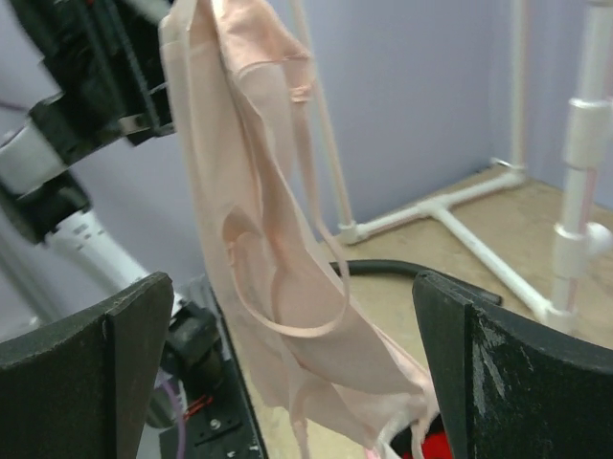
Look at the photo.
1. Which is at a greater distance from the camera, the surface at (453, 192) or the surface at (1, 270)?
the surface at (453, 192)
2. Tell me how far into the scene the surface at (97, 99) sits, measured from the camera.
30.3 cm
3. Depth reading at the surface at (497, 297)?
61.6 cm
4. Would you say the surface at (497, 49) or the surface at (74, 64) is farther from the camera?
the surface at (497, 49)
